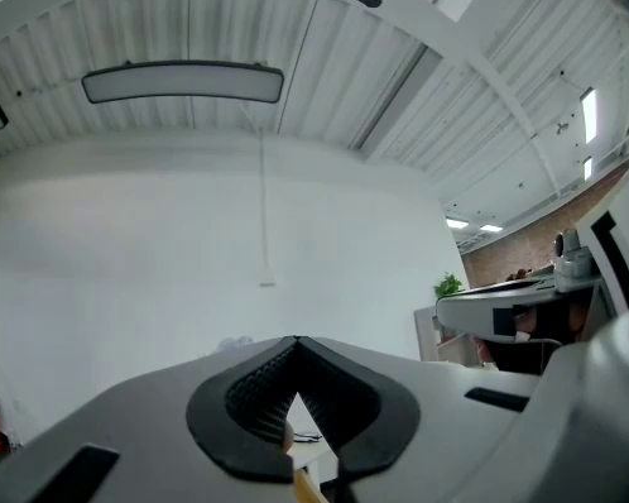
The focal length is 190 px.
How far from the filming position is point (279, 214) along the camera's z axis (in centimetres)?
121.4

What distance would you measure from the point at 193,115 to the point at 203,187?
70.8 centimetres

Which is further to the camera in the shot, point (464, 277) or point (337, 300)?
point (464, 277)

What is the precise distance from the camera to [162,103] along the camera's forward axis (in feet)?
3.082

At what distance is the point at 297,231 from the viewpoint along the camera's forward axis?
1213 millimetres

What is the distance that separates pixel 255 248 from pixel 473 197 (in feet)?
13.474

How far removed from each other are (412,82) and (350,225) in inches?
47.90

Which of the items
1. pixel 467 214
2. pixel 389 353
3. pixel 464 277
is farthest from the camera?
pixel 467 214

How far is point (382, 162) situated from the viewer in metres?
1.904

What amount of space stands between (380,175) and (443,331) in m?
1.526

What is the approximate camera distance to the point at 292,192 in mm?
1315

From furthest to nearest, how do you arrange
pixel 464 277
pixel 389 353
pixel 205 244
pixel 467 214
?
1. pixel 467 214
2. pixel 464 277
3. pixel 389 353
4. pixel 205 244

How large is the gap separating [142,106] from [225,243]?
1.339 meters

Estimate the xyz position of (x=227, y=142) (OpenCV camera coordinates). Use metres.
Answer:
(-0.682, -0.874, 1.290)

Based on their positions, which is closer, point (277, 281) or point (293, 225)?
point (277, 281)

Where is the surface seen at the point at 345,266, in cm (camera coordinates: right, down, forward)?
(20.4, 9.6, 124.8)

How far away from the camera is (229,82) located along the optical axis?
737 mm

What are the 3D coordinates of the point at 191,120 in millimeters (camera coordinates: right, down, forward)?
(-987, -1062, 1164)

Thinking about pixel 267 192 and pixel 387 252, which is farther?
pixel 387 252

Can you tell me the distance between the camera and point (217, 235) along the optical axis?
1016 millimetres

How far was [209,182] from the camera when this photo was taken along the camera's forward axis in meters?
1.110

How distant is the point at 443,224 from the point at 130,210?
109.11 inches

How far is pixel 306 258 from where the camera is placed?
1.167 meters
